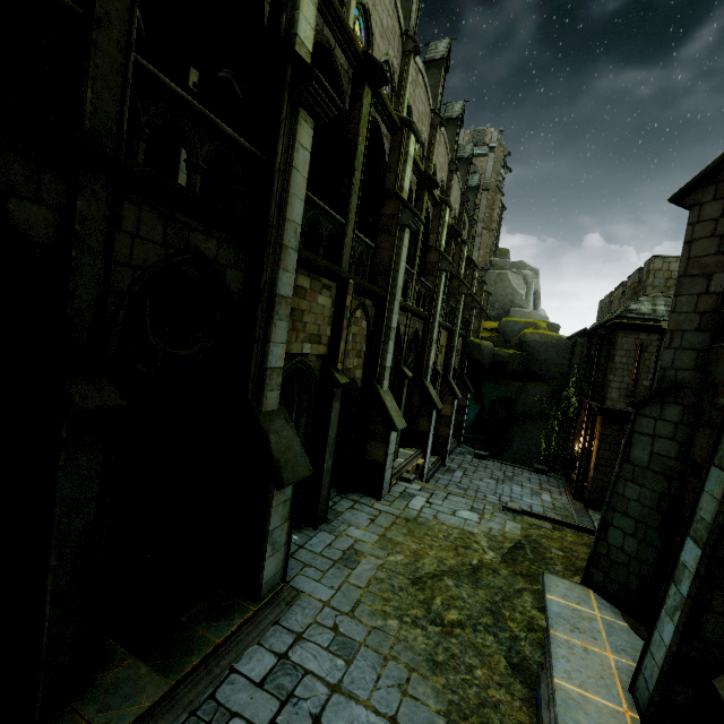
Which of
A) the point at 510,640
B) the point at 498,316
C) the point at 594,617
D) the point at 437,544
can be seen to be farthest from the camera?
the point at 498,316

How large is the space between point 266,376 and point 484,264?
41510mm

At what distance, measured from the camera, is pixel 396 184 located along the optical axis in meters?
11.6

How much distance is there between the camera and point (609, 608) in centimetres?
748

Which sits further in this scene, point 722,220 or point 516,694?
point 722,220

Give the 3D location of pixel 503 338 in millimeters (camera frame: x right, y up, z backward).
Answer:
(13494, 2204, -34406)

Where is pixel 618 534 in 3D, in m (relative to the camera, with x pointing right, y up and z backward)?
(5.40, -3.63, -7.62)

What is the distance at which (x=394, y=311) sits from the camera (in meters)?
11.9

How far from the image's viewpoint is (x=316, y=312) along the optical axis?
28.2 feet

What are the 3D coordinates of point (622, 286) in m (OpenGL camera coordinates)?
(17.25, 4.98, -23.95)

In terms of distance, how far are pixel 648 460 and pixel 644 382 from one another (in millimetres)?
12816

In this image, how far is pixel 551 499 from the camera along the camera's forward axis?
1980 cm

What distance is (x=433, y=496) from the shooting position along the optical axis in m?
12.8

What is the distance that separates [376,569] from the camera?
8164 millimetres

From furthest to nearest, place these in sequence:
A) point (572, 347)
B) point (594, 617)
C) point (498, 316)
point (498, 316)
point (572, 347)
point (594, 617)

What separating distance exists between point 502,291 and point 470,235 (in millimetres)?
7110

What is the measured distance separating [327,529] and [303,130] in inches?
359

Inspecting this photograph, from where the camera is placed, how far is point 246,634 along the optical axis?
19.1 ft

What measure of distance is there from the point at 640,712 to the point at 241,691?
5.63 metres

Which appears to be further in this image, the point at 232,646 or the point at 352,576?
the point at 352,576

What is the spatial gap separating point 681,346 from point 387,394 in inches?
298

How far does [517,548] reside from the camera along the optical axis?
983cm

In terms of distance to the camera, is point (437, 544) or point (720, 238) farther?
point (437, 544)
